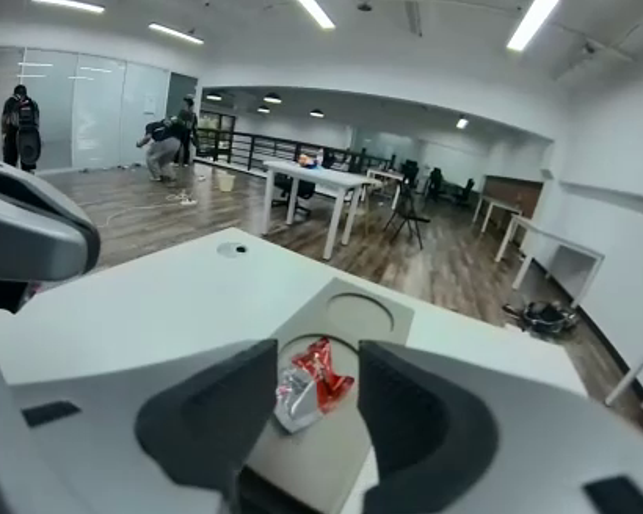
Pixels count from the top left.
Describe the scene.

A gripper is held over a white table in a large, bright office with a wood-look floor. More white tables and dark chairs stand further back, along with a black railing. A few people are near the glass panels on the left.

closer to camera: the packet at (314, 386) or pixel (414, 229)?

packet at (314, 386)

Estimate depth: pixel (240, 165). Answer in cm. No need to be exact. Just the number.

534

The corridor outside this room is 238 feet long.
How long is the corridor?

The corridor is 238 feet long.

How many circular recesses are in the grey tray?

Two.

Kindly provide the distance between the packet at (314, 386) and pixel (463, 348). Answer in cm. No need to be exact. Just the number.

29

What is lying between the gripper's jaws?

A crumpled red-and-silver packet.

